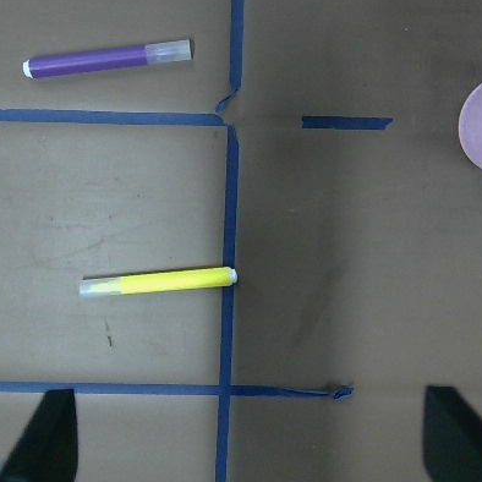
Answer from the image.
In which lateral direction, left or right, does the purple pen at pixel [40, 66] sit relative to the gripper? Should be left.
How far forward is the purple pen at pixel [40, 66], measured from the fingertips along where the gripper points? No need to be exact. The purple pen at pixel [40, 66] is 30 centimetres ahead.
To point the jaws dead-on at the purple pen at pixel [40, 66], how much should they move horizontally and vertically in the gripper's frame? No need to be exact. The in-plane displacement from the gripper axis to the purple pen at pixel [40, 66] amounts to 14 centimetres left and 13 centimetres up.
